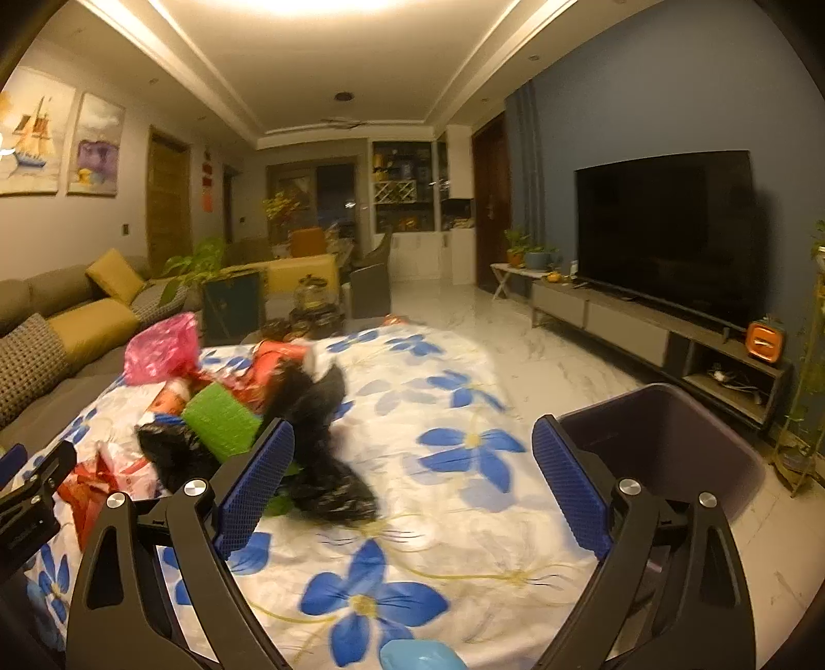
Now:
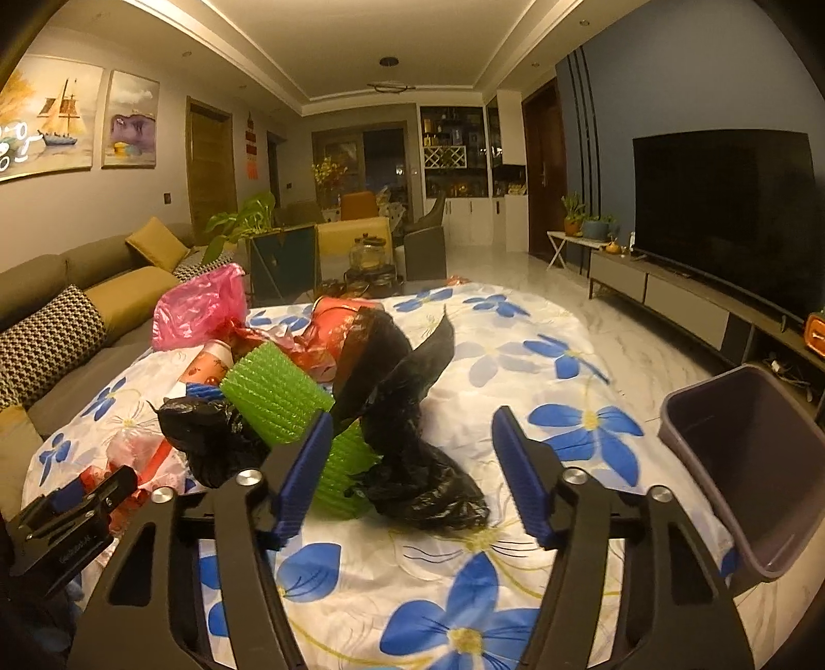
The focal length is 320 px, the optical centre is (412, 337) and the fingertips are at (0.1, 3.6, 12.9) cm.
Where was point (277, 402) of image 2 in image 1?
[223, 427]
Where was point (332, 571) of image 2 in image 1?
[265, 551]
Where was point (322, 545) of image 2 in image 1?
[258, 533]
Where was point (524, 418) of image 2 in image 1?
[414, 440]
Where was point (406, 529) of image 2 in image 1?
[318, 520]
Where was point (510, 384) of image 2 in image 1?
[408, 413]
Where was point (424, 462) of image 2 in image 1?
[330, 471]
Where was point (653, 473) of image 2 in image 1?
[526, 483]
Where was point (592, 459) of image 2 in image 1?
[468, 471]
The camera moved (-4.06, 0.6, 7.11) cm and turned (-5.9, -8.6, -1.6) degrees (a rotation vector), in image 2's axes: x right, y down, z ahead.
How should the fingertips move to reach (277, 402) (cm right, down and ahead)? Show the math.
Match in image 1: (223, 427)
Lens distortion: too large to triangulate
Depth by eye ≈ 21.2 cm
Right of the camera ≈ -9.8 cm
Down from the camera ≈ 4.7 cm
Offset = (right, down, depth) - fingertips = (-9.8, 4.7, 21.2) - (0.1, 3.6, 12.9) = (-9.9, 1.1, 8.3) cm
Between the fingers? no
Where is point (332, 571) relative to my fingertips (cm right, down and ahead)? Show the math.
Match in image 1: (265, 551)
Lens distortion: too large to triangulate
Depth by eye ≈ 14.2 cm
Right of the camera ≈ -4.6 cm
Down from the camera ≈ 13.3 cm
Offset = (right, down, depth) - fingertips = (-4.6, 13.3, 14.2) - (0.1, 3.6, 12.9) = (-4.7, 9.7, 1.3) cm
Between the fingers? no
